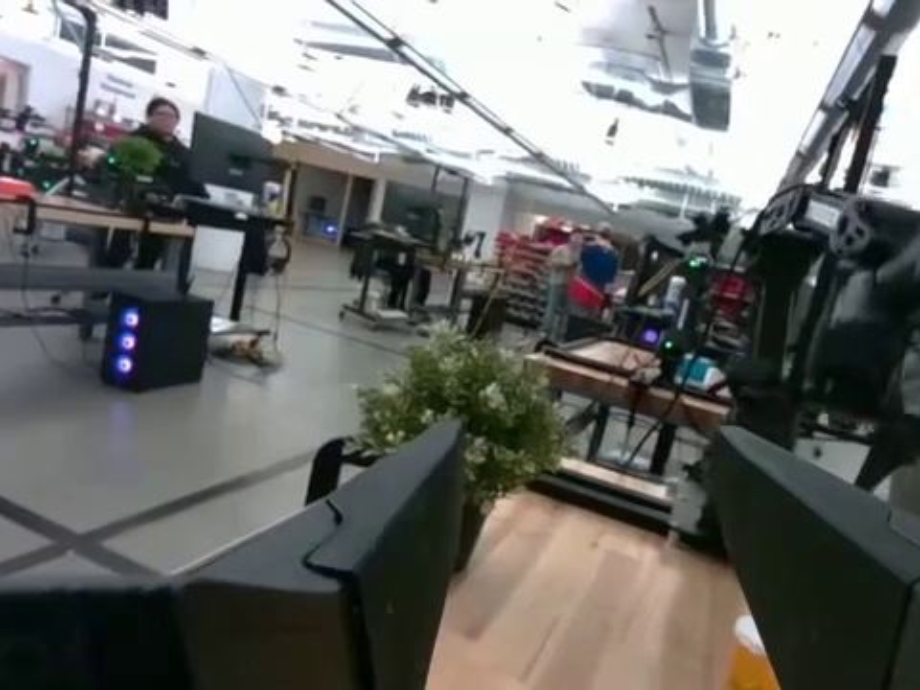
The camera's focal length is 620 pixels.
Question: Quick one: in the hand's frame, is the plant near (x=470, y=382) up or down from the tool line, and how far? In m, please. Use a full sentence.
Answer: The gripper's vertical error to the plant near (x=470, y=382), expressed in its own frame, is 0.144m down.

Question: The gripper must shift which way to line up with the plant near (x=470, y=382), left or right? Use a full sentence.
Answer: With respect to the fingers, the plant near (x=470, y=382) is located on the left.

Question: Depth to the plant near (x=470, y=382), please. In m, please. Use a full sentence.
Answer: The distance from the camera to the plant near (x=470, y=382) is 0.513m.

